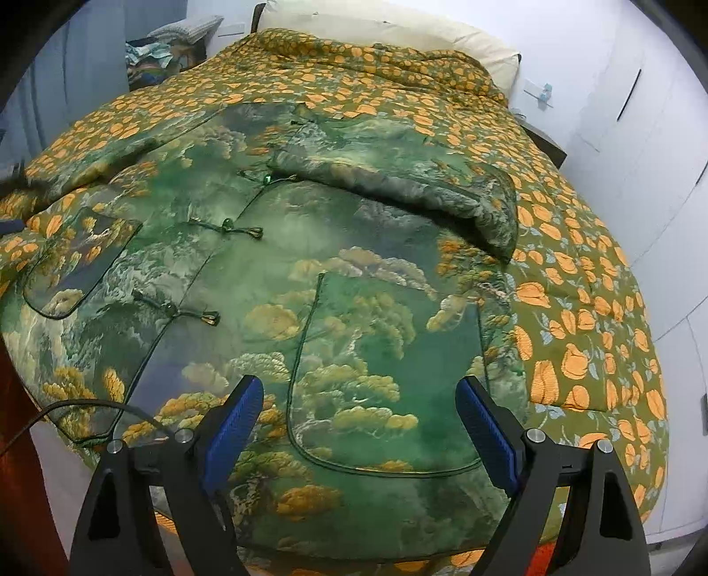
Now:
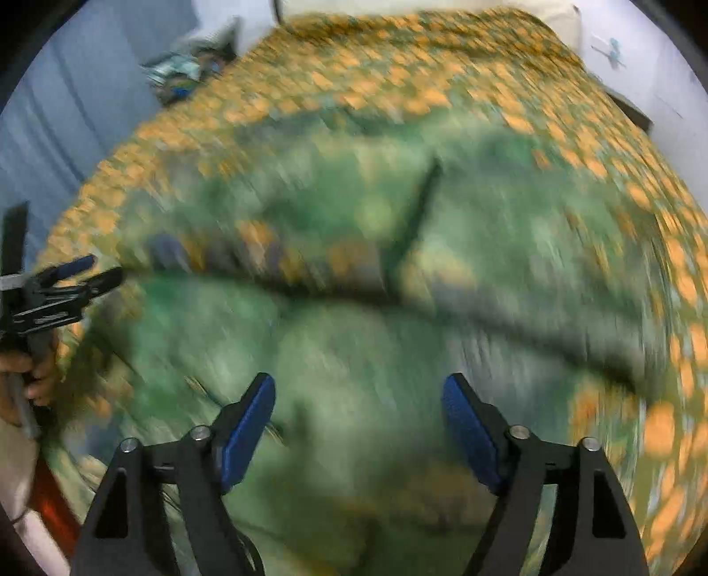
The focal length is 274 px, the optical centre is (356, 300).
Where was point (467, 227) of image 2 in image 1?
[373, 157]
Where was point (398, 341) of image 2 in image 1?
[331, 199]
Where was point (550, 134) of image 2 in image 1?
[447, 139]
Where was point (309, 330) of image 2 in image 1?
[279, 194]
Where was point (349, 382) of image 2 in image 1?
[304, 212]
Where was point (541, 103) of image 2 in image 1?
[450, 123]
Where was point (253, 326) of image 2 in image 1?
[241, 193]
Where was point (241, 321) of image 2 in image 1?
[233, 191]
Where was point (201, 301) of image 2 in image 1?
[202, 183]
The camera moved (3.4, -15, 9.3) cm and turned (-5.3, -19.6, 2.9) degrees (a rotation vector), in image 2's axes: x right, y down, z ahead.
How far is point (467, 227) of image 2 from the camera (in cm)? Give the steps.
Same point in image 1: (373, 157)
Lens distortion: too large to triangulate
Depth: about 15.9 cm
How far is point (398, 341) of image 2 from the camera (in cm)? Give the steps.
Same point in image 1: (331, 199)
Lens distortion: small
Corrected for the turn = (331, 199) rotated by (5.3, 19.6, -2.9) degrees = (421, 165)
Shift in y = 165 - 341 = -176 px
Pixels from centre = 165 - 300 = -135 px
Depth = (focal length * move down - pixels from centre * move ahead) / shift = (274 * (-15) - (-135) * 9.3) / (-176) = (-4110 - (-1255.5)) / (-176) = -2854.5 / (-176) = 16.2 cm
